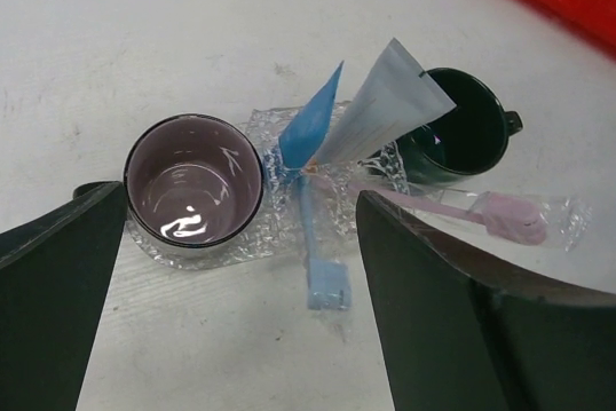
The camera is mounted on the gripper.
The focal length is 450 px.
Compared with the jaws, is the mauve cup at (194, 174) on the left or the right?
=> For the mauve cup at (194, 174), it's left.
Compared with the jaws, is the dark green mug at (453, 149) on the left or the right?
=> For the dark green mug at (453, 149), it's right.
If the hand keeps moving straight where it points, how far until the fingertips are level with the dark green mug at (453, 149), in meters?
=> The dark green mug at (453, 149): 0.173m.
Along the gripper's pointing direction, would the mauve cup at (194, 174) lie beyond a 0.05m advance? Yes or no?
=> yes
